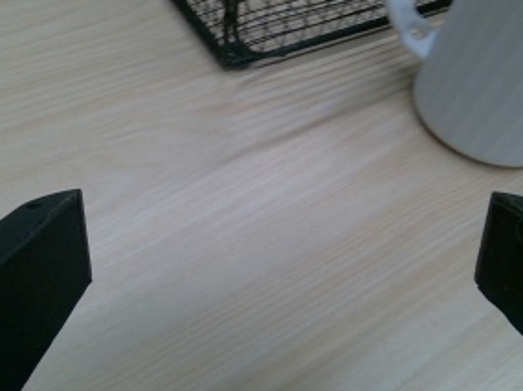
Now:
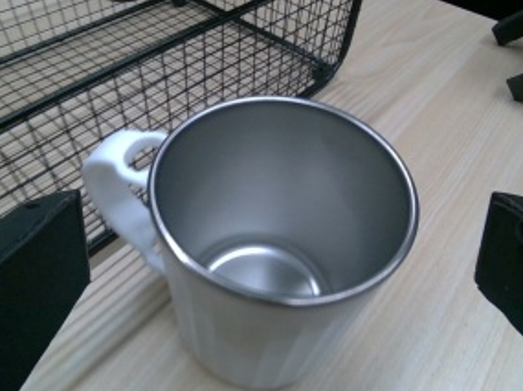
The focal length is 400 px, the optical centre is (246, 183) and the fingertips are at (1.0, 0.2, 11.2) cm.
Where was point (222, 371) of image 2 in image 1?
[459, 143]
